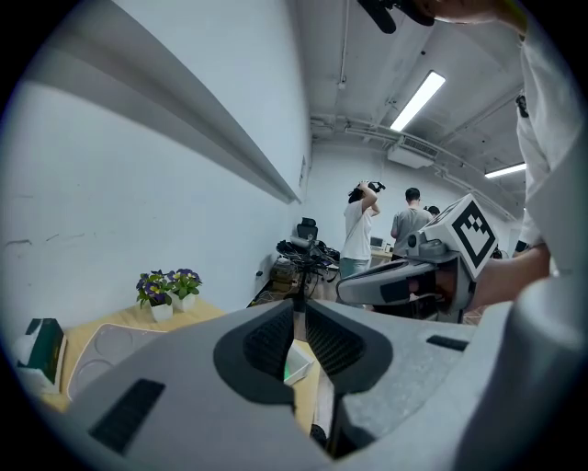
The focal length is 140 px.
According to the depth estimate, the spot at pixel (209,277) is 73.2 cm from the camera.
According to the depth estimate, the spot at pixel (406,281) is 10.7 cm from the camera.
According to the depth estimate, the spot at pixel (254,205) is 118.7 cm from the camera.
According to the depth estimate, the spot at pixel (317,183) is 306.9 cm from the camera.
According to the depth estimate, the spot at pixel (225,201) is 78.2 cm from the camera.
